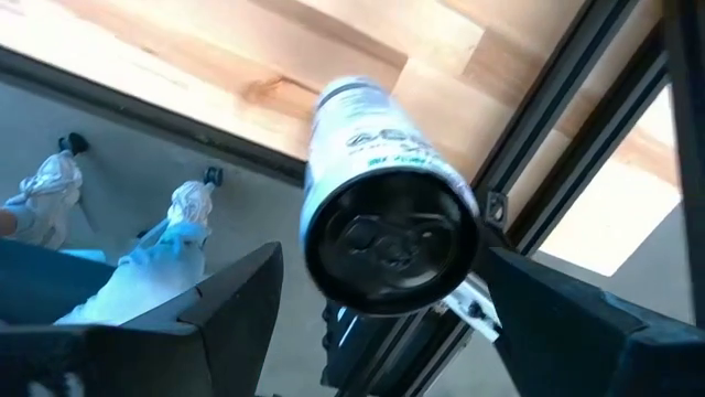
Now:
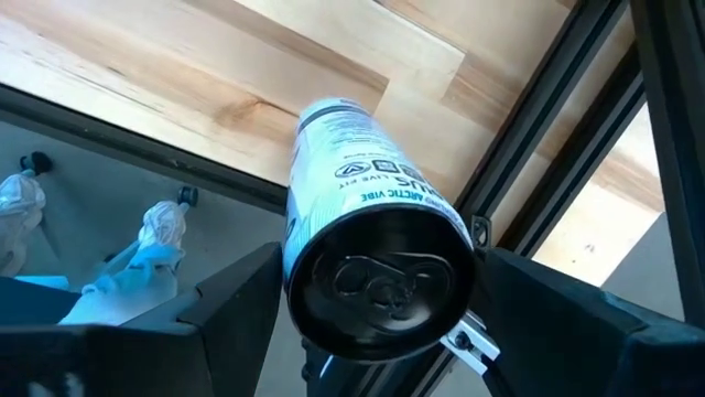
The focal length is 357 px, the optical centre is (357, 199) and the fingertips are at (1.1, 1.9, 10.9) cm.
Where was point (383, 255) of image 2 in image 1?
[390, 216]
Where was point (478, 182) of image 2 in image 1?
[496, 158]
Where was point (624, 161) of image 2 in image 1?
[646, 138]
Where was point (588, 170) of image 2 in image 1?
[608, 147]
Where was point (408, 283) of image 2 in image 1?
[414, 242]
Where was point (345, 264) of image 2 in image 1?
[355, 223]
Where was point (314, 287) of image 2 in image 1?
[328, 245]
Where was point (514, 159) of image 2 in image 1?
[533, 136]
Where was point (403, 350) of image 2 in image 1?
[413, 305]
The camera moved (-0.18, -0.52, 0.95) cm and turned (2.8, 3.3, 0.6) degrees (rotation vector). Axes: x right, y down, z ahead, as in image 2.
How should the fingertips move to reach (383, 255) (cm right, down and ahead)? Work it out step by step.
Match in image 1: (390, 216)
Lens distortion: small
With the camera's turn undone = (390, 216) rotated by (-2.8, -3.3, -0.6) degrees = (370, 233)
Shift in y = 233 - 255 = -22 px
Pixels from centre = 233 - 199 = 34 px
Depth = (focal length × move down - pixels from centre × move ahead) / shift = (357 × (-0.52) - 34 × 0.95) / (-22) = (-185.64 - 32.3) / (-22) = -217.94 / (-22) = 9.9 cm
Right of the camera = (x - centre x) × depth / focal length = (383 - 357) × 9.9 / 357 = 0.7 cm
Down from the camera = (y - centre y) × depth / focal length = (255 - 199) × 9.9 / 357 = 1.6 cm
Offset = (right, down, depth) - fingertips = (0.7, 1.6, 9.9) - (1.1, 1.9, 10.9) = (-0.4, -0.3, -1.0) cm
Between the fingers? yes
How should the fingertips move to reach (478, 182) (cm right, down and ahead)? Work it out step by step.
Match in image 1: (496, 158)
Lens distortion: small
With the camera's turn undone = (496, 158) rotated by (-2.8, -3.3, -0.6) degrees = (472, 175)
Shift in y = 175 - 182 = -7 px, too small to triangulate
Depth ≈ 26.8 cm
Right of the camera = (x - centre x) × depth / focal length = (478 - 357) × 26.8 / 357 = 9.1 cm
Down from the camera = (y - centre y) × depth / focal length = (182 - 199) × 26.8 / 357 = -1.3 cm
Offset = (right, down, depth) - fingertips = (9.1, -1.3, 26.8) - (1.1, 1.9, 10.9) = (8.0, -3.2, 15.9) cm
Between the fingers? no
